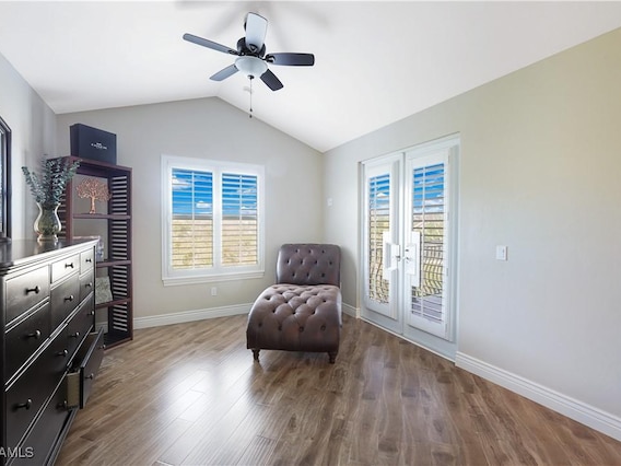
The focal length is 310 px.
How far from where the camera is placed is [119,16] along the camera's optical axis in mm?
2110

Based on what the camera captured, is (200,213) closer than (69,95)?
No

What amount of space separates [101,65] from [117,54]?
0.21 meters

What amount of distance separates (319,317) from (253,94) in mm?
2750

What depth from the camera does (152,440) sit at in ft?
5.94

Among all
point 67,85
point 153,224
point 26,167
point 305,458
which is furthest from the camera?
point 153,224

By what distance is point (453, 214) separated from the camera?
293 cm

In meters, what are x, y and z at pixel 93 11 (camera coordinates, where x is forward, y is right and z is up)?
(1.99, -1.41, 1.44)

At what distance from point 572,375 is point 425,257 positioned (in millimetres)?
1428

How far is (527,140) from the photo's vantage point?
7.64ft

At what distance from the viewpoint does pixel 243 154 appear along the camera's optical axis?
171 inches

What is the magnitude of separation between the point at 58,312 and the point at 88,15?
74.8 inches

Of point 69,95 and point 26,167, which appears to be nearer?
point 26,167

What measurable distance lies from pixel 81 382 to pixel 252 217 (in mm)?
2997

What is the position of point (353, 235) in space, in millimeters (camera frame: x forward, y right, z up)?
(4270, 599, -39)

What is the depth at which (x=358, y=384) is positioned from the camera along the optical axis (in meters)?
2.48

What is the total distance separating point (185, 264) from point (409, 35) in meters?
3.47

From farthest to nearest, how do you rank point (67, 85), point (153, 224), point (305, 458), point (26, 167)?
point (153, 224) → point (67, 85) → point (26, 167) → point (305, 458)

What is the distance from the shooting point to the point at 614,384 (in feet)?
6.26

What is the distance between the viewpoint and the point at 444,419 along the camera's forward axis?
79.9 inches

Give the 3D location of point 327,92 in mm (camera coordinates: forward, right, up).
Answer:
(3322, 183, 1515)

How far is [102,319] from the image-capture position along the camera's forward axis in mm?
3493
